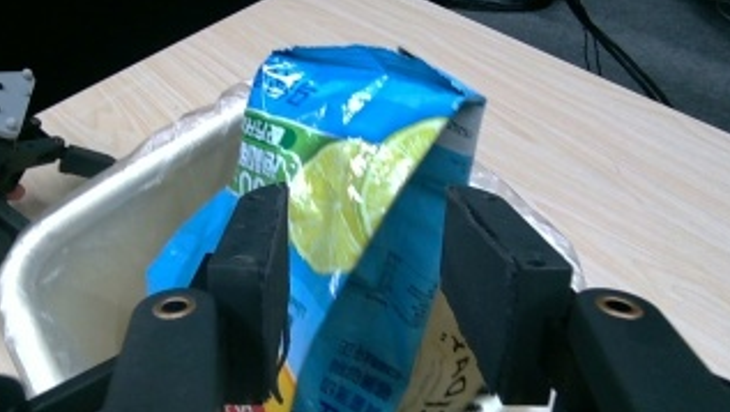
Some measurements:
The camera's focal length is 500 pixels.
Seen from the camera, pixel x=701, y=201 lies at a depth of 38.2 cm.
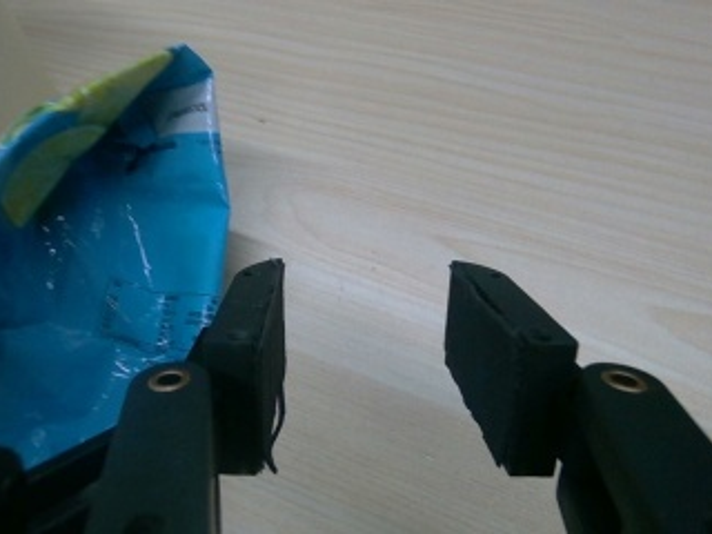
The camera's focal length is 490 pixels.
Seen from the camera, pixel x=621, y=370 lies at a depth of 7.2 cm.
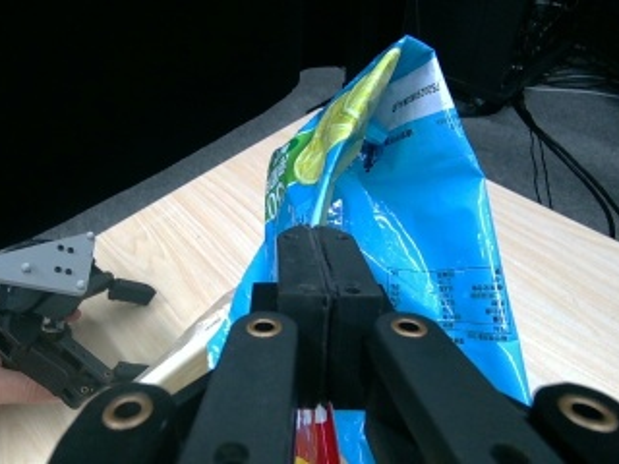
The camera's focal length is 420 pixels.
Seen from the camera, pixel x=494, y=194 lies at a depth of 49.3 cm.
